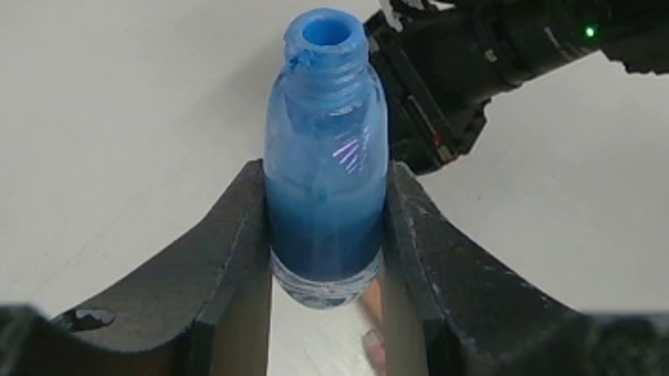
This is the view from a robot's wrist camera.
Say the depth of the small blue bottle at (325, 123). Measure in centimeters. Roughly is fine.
11 cm.
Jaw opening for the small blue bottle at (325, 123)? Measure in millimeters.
19 mm.
